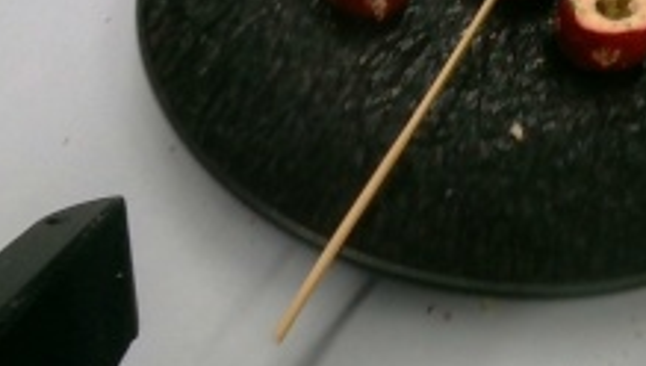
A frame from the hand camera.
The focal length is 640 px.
depth from camera for the thin wooden skewer at pixel <435, 92>
(Unit: cm)
Answer: 18.3 cm
Let me check the distance from the spot at pixel <178, 13> to the thin wooden skewer at pixel <435, 92>. (Unit: cm)
Answer: 7.9 cm
Compute the depth of the spot at pixel <520, 293> in camera coordinates. (Unit: cm)
Answer: 14.0 cm
closer one? the spot at pixel <178, 13> / the spot at pixel <399, 329>
Answer: the spot at pixel <399, 329>
Now find how far the spot at pixel <355, 364> is from the spot at pixel <216, 290>. (Unit: cm)
Answer: 4.0 cm
What is the depth separation between the spot at pixel <355, 364> and the spot at pixel <632, 113>, the farther of the two in cm?
Answer: 2.4 cm
How far away does the spot at pixel <219, 193> sit from the point where this was shot in cm?
Answer: 18.2 cm
